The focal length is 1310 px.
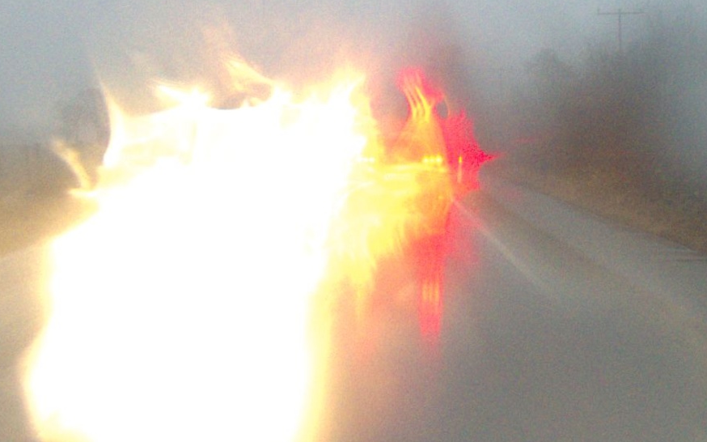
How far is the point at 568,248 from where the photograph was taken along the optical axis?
66.3 feet

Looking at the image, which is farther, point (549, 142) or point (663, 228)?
point (549, 142)

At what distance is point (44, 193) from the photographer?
36.1 m

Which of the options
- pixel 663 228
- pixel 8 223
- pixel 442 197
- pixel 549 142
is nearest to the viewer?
pixel 442 197

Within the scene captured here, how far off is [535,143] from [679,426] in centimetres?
4874

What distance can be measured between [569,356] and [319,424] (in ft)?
8.92

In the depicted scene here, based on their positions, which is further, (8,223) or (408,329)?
(8,223)

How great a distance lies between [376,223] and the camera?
836 inches

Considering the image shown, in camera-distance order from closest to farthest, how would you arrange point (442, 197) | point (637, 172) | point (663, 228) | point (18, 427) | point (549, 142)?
point (18, 427)
point (442, 197)
point (663, 228)
point (637, 172)
point (549, 142)

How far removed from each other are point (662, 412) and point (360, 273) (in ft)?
44.7

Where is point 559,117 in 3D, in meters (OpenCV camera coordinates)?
(8.86, -4.20, 55.62)

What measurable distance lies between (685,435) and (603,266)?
9945 mm

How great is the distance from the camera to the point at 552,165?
53.8 m

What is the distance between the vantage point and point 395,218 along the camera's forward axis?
21.1 meters

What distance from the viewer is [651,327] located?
11383mm

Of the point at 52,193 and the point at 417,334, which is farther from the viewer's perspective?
the point at 52,193

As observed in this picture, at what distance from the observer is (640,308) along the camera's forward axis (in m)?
13.0

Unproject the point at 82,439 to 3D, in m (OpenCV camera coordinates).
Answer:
(-1.41, 1.08, 6.99)

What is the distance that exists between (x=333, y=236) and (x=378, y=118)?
1.93 meters

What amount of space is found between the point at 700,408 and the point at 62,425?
12.6 ft

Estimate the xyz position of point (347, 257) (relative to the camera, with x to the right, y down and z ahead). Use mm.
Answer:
(-87, 567, 21176)

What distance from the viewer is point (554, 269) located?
15.7m

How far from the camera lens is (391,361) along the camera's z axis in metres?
21.3
